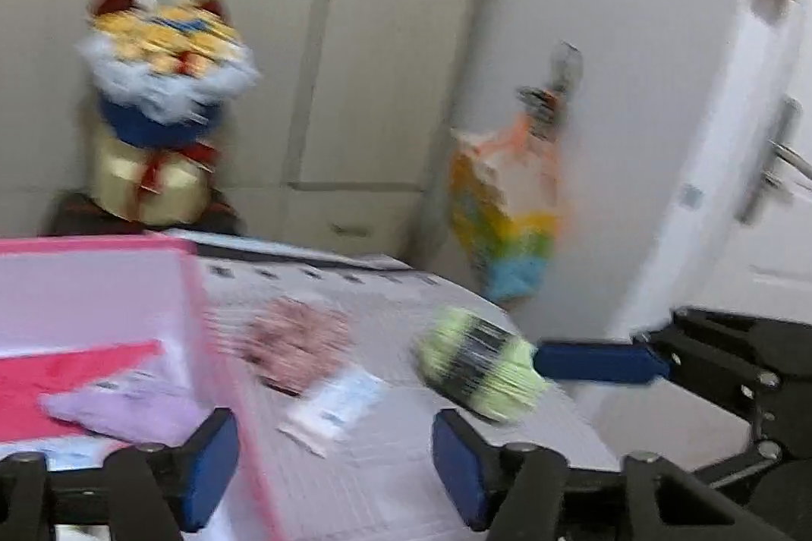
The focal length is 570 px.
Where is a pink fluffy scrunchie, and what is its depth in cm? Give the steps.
Location: (297, 341)
Edges: (256, 374), (337, 309)
Size in pixels = √((337 - 256)² + (374 - 309)²) = 104 px
Physical size ≈ 9.8 cm
Depth = focal length × physical size / size in pixels = 570 × 9.8 / 104 = 53.7 cm
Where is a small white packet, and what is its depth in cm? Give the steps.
Location: (335, 405)
Edges: (314, 389), (354, 427)
Size in pixels = √((354 - 314)² + (427 - 389)²) = 55 px
Physical size ≈ 4.6 cm
Depth = focal length × physical size / size in pixels = 570 × 4.6 / 55 = 47.7 cm
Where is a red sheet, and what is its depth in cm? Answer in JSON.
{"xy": [51, 382], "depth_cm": 41.6}
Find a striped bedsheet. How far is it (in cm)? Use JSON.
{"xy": [385, 489], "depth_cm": 42.0}
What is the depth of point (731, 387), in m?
0.169
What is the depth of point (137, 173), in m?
0.859
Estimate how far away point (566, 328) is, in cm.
93.9
